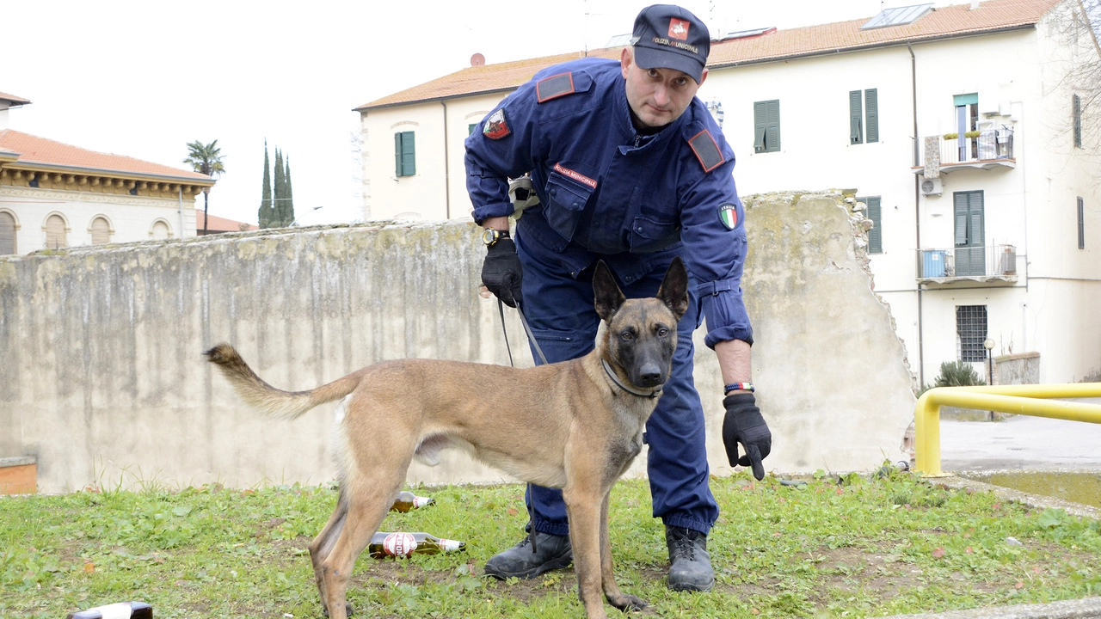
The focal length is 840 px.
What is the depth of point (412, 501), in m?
5.047
